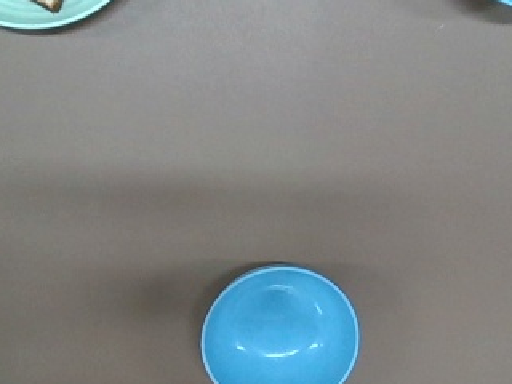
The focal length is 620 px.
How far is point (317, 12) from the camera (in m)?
0.509
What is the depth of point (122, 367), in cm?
57.5
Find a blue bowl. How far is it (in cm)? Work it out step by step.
Position in the image: (282, 327)
Edge pixels: (202, 340), (359, 340)
Span in pixels = 359 - 202 = 157 px
Real span ≈ 13.6 cm
Distance from the camera = focal length * real span / span in pixels = 620 * 13.6 / 157 = 53.7 cm
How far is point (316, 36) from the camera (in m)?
0.513
